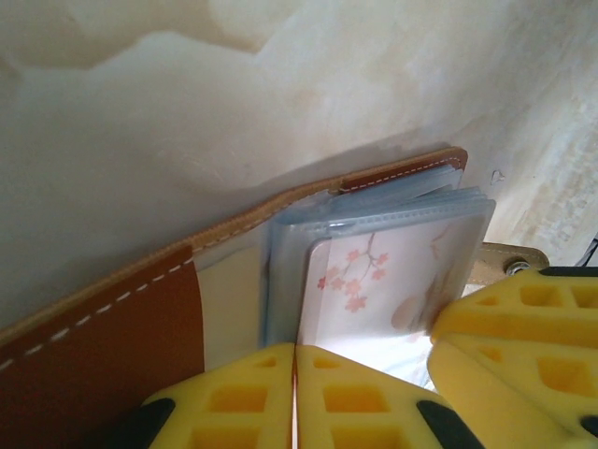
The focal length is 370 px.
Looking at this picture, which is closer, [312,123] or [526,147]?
[312,123]

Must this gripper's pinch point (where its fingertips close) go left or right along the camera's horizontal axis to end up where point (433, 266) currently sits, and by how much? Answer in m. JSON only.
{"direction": "right", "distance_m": 0.038}

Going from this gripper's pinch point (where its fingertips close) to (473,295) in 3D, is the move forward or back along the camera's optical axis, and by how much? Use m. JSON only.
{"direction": "forward", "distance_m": 0.019}

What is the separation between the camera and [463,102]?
0.370 ft

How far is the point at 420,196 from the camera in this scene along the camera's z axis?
0.099 metres

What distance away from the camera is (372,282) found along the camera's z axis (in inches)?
3.62

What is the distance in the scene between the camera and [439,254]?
10.0 cm

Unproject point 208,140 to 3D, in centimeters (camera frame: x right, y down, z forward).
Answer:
(-1.5, -1.5, 6.4)

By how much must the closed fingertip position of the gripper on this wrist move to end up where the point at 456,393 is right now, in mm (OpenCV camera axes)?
(42, 9, 2)

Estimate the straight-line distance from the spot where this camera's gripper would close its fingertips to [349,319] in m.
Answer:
0.018

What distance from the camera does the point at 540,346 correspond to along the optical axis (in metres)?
0.090

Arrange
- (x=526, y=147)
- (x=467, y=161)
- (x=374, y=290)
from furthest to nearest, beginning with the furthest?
(x=526, y=147), (x=467, y=161), (x=374, y=290)

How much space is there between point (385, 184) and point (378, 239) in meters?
0.018

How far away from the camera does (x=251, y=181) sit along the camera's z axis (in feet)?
0.242

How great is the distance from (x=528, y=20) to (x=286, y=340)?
0.123 m

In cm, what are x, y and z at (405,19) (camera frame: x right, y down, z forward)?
(2.5, -4.6, 8.1)

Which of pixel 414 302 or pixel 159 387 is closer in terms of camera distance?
pixel 159 387

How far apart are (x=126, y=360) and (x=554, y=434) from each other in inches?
3.28

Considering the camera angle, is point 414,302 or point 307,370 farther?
point 414,302

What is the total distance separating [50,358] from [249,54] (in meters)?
0.057

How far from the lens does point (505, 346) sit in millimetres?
93

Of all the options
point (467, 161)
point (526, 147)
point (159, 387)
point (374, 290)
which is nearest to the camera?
point (159, 387)

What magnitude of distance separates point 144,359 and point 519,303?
100mm

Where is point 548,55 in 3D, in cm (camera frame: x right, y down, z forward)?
(9.6, -6.5, 13.7)

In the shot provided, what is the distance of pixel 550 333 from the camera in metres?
0.098

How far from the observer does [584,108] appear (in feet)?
0.643
